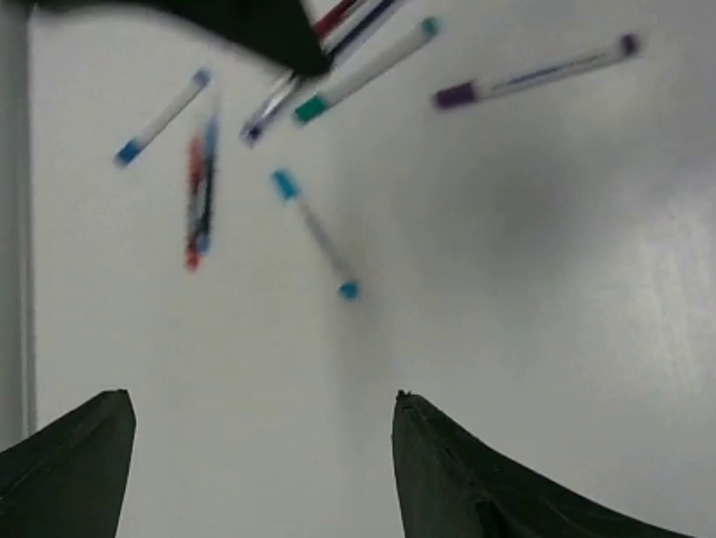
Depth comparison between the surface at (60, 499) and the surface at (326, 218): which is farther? The surface at (326, 218).
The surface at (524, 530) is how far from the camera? 76mm.
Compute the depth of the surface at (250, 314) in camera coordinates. 537mm.
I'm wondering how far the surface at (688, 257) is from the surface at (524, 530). 344mm.
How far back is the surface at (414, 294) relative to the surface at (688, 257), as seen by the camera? 81mm.
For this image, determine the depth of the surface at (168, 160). 624mm.
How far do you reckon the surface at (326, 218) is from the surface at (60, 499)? 420mm.
